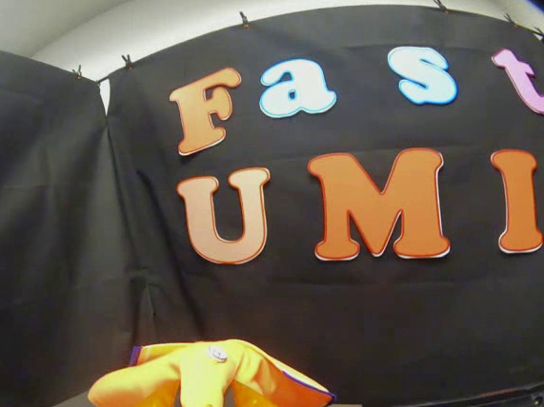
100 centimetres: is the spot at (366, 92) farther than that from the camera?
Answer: no
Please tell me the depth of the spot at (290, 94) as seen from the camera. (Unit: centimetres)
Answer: The spot at (290, 94) sits about 92.1 centimetres away.
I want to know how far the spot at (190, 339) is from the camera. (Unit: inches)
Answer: The spot at (190, 339) sits about 39.7 inches away.
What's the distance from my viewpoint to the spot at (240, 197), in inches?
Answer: I'd say 37.2 inches.
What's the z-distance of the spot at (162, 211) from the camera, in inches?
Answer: Close to 40.8 inches.
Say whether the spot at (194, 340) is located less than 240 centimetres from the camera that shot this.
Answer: yes
